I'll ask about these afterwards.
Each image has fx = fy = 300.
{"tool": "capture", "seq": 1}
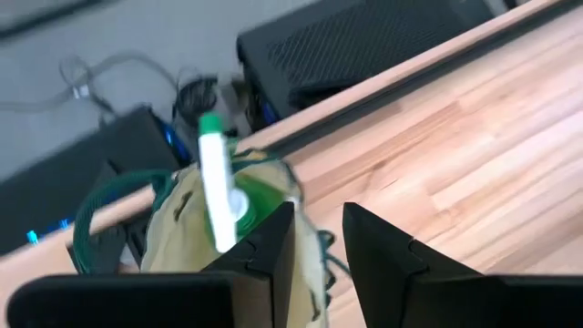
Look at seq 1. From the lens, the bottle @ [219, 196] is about 200 mm away.
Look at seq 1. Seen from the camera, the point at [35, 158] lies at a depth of 1137 mm.
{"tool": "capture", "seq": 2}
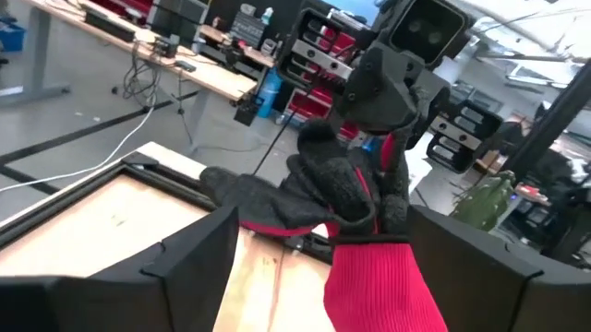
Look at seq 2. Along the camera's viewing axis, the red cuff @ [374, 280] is 161 mm out.
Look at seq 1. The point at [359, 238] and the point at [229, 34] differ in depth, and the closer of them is the point at [359, 238].
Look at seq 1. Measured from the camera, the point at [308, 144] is 375 mm away.
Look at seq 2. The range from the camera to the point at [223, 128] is 3441 mm.
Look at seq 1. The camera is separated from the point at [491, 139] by 400 mm.
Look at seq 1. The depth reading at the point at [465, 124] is 400 mm.
